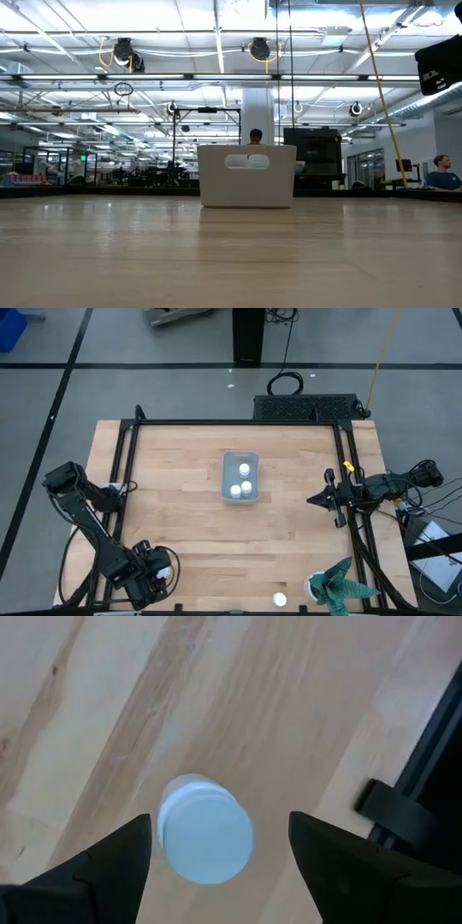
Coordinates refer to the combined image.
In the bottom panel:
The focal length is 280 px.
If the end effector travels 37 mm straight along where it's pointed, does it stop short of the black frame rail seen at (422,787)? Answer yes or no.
Yes
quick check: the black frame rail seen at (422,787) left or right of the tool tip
Right
